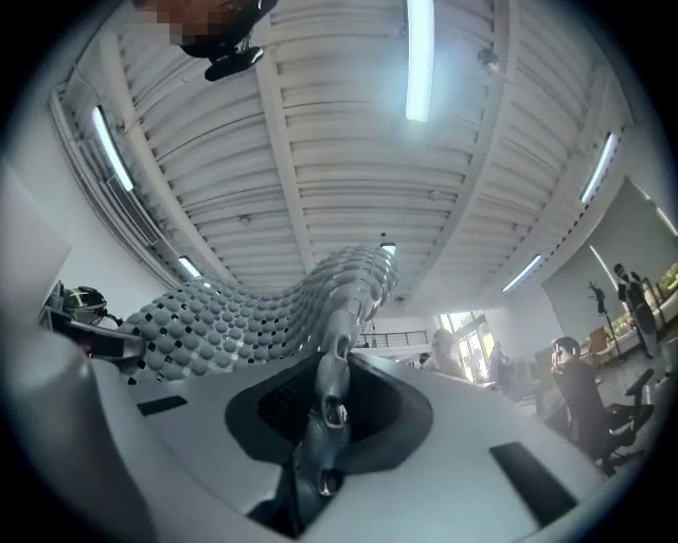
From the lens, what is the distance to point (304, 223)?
6.166ft

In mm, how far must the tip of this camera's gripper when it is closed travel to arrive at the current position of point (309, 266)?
2280

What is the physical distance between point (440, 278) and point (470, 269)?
646 mm

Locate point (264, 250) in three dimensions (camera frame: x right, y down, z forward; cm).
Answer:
(-108.4, -35.5, 228.9)

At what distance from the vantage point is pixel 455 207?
1561mm

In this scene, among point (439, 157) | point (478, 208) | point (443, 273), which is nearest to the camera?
point (439, 157)

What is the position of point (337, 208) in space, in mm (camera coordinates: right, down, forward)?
(16, -752, 1746)

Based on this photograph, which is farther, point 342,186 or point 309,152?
point 342,186

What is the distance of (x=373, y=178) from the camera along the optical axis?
1.46m

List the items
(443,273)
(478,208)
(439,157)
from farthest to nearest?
1. (443,273)
2. (478,208)
3. (439,157)

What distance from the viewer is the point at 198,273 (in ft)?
6.99

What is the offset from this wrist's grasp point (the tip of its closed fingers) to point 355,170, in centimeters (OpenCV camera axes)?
(19.7, -107.3, 129.4)

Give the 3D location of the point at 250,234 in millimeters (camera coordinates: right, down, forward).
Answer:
(-1185, -547, 2035)

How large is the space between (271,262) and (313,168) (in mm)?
1615

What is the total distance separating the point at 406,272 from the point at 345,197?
167.6cm

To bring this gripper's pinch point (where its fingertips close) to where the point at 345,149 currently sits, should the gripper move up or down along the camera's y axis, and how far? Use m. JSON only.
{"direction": "up", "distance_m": 1.201}

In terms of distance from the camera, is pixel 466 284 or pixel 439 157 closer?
pixel 439 157

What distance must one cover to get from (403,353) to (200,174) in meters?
8.51

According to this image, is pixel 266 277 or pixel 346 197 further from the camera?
pixel 266 277

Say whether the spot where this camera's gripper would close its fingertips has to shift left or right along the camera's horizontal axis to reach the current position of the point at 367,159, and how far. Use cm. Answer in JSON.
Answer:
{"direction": "right", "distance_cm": 30.2}

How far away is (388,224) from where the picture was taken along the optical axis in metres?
1.89

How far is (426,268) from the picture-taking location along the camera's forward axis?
237.3 cm

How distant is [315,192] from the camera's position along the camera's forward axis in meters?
1.60

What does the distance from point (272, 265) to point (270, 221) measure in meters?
0.89

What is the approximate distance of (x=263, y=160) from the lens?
4.253 feet

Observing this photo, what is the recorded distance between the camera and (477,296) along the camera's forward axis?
329.2cm

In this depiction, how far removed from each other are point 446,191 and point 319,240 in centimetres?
168.0
